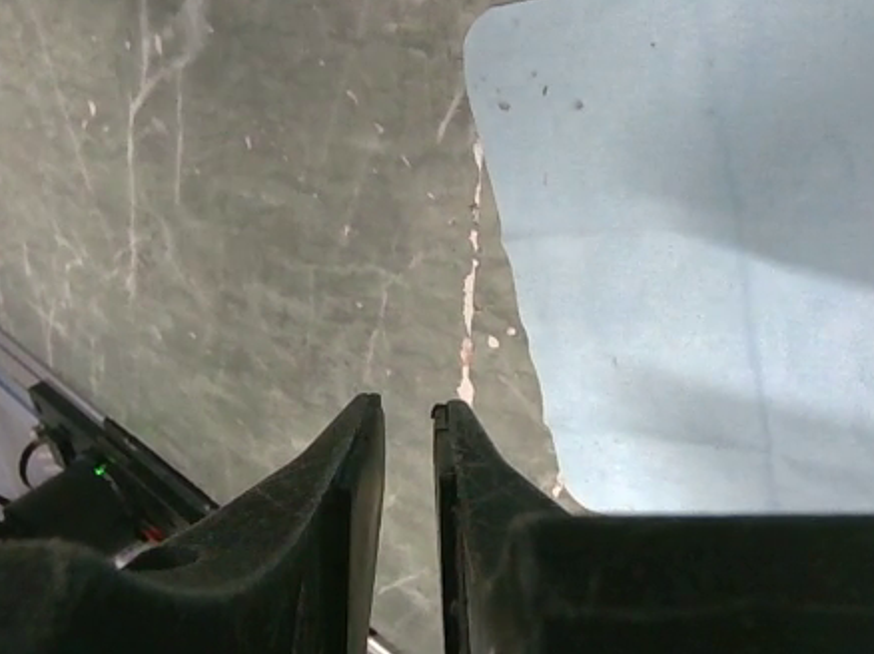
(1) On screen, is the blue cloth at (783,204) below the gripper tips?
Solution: no
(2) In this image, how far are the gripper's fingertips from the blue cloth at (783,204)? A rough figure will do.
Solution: 3 inches
